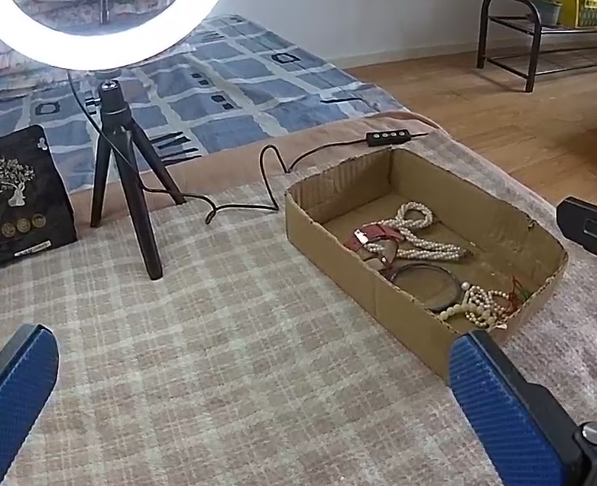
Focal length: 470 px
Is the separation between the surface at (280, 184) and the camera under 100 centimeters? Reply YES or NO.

YES

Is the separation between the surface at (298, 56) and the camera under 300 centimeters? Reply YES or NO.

YES

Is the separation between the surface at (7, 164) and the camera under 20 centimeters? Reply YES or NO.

NO

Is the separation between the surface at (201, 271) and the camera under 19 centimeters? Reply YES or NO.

NO

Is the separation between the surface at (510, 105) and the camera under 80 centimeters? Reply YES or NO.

NO

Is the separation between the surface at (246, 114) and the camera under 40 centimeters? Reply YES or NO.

NO

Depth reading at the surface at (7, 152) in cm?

It's about 42.7 centimeters away.

